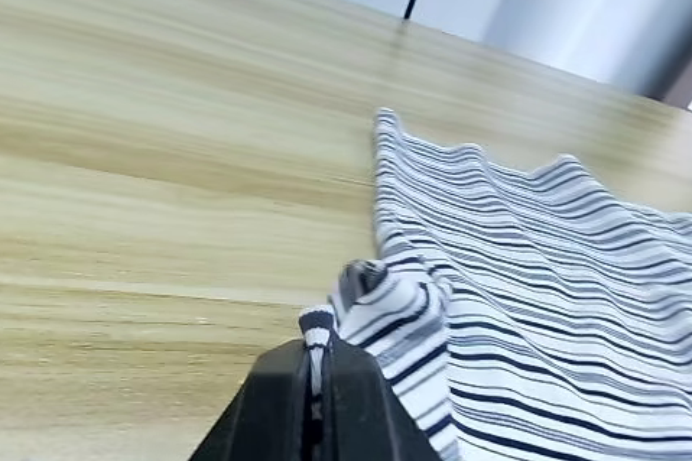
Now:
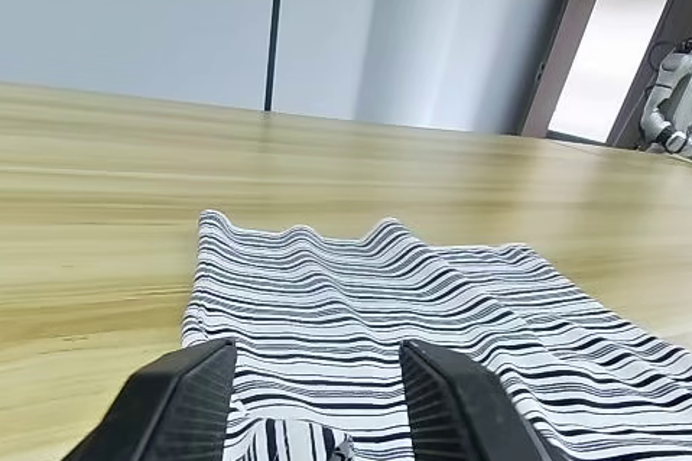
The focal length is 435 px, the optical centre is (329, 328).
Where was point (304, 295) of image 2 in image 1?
[480, 214]
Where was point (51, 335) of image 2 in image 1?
[265, 196]
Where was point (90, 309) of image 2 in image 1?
[292, 181]
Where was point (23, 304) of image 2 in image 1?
[235, 162]
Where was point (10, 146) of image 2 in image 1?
[187, 11]
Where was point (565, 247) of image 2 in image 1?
out of view
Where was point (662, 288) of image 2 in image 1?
out of view
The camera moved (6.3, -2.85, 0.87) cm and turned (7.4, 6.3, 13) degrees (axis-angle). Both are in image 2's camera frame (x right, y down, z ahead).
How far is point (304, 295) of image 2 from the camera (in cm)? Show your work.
Same point in image 1: (480, 214)
Lens distortion: small
With the camera's turn undone = (480, 214) rotated by (-7.4, -6.3, -13) degrees = (404, 250)
Parallax in x = 404 - 304 = 100 px
Pixels from centre = 404 - 329 = 75 px
Depth = (focal length * move right - pixels from centre * move ahead) / parallax = (435 * 6.3 - 75 * 0.87) / 100 = (2740.5 - 65.25) / 100 = 2675.25 / 100 = 26.8 cm
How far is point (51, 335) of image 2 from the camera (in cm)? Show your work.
Same point in image 1: (265, 196)
Lens distortion: small
With the camera's turn undone = (265, 196) rotated by (-7.4, -6.3, -13) degrees = (196, 275)
Parallax in x = 196 - 51 = 145 px
Pixels from centre = 196 - 329 = -133 px
Depth = (focal length * move right - pixels from centre * move ahead) / parallax = (435 * 6.3 - (-133) * 0.87) / 145 = (2740.5 - (-115.71)) / 145 = 2856.21 / 145 = 19.7 cm
